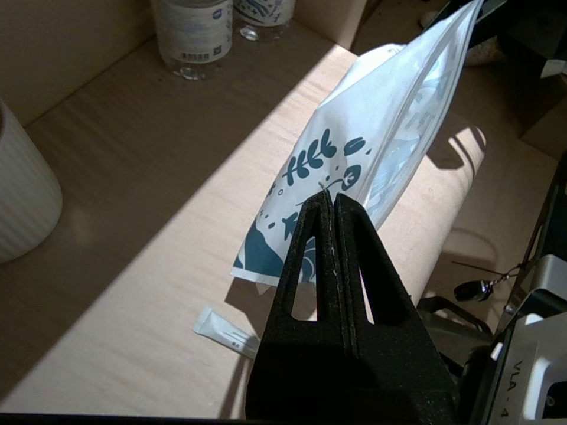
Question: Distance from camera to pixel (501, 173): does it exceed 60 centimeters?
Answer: yep

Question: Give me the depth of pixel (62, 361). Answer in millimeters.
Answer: 252

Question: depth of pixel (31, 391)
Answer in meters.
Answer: 0.242

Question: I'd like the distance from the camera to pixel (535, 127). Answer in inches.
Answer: 56.6

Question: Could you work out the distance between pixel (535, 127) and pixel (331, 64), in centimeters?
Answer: 137.7

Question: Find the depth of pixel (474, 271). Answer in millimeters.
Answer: 1214

